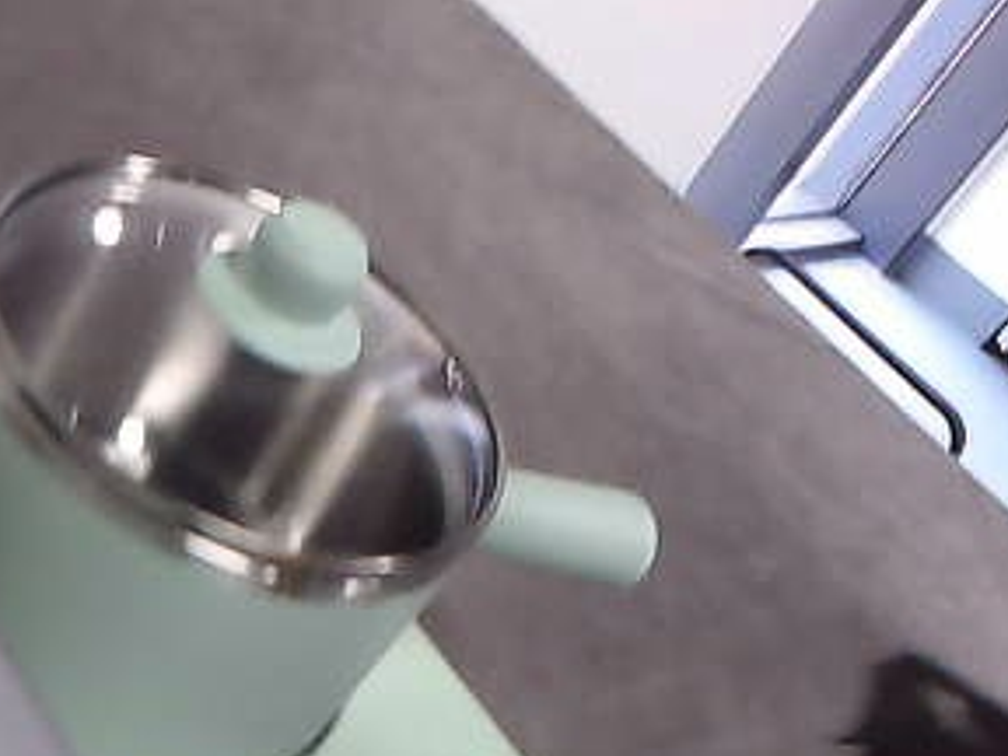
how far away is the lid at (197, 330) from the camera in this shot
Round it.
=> 41 centimetres.
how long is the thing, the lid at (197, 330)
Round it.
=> 15 centimetres.
